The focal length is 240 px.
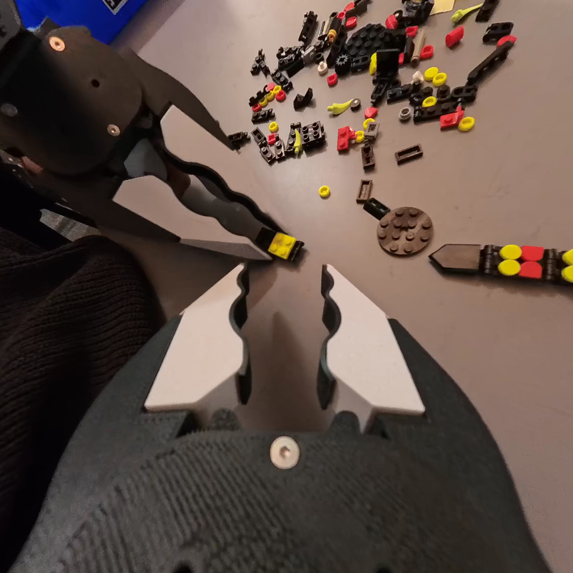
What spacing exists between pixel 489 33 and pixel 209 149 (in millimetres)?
195

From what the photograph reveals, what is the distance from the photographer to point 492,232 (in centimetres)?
13.6

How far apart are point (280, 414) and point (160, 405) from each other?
0.112 meters

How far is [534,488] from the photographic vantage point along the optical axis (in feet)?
0.358

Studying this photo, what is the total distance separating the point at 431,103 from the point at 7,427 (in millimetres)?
317

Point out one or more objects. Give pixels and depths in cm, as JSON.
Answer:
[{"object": "round black plate", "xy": [404, 231], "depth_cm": 15.2}]

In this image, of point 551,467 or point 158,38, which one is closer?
point 551,467

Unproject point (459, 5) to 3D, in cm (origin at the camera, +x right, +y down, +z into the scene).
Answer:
(12.4, -20.1, 17.2)

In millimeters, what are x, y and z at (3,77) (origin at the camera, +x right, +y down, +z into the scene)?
(-133, -98, 113)

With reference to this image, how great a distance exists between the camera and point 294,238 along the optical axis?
0.557 ft

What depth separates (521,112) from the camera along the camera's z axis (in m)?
0.144

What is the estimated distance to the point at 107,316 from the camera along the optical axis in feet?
0.607

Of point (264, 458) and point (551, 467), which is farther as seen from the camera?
point (551, 467)

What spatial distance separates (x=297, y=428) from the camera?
152mm

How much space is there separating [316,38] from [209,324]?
0.902 ft

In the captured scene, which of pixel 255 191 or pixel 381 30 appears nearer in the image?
pixel 255 191

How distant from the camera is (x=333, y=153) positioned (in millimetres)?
185

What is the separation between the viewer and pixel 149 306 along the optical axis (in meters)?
0.204
